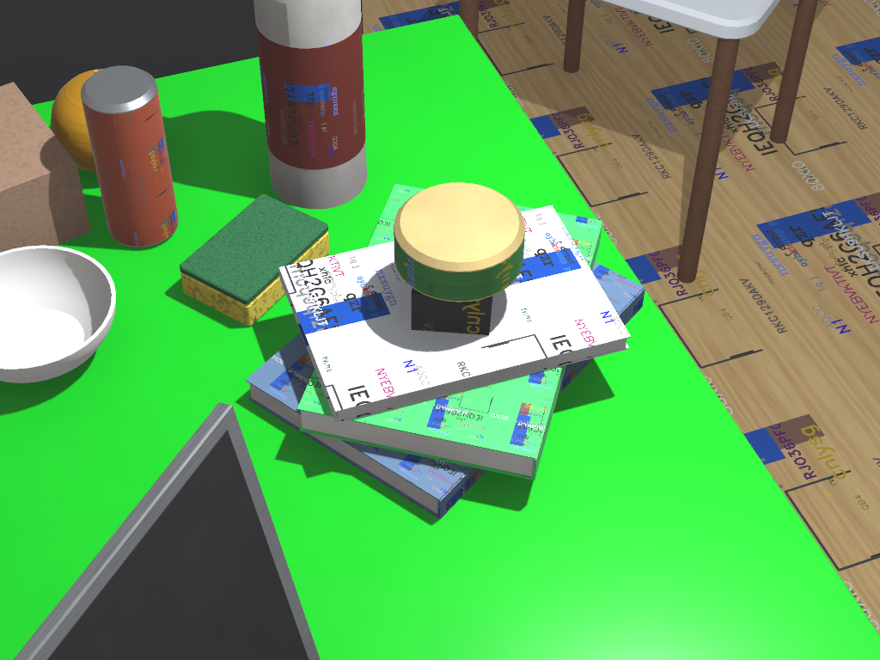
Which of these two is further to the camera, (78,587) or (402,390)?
(402,390)

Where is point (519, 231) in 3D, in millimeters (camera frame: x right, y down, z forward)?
(51, -63, 942)

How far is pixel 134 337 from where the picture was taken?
104.4 cm

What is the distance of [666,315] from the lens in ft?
7.011

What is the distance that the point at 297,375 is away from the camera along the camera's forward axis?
992 millimetres

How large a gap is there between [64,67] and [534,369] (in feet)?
2.744

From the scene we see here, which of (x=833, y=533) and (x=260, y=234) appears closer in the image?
(x=260, y=234)

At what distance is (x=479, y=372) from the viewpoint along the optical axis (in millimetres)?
950

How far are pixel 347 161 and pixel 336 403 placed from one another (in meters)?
0.256

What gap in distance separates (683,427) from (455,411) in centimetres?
16.2

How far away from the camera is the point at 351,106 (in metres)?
1.086

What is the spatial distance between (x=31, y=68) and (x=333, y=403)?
81.0cm

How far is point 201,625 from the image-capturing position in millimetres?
729

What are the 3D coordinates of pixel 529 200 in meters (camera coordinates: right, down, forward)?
(0.070, -0.101, 1.149)

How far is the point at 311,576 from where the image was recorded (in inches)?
35.62

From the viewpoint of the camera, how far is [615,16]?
2.662 metres

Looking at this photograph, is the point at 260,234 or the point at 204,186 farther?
the point at 204,186
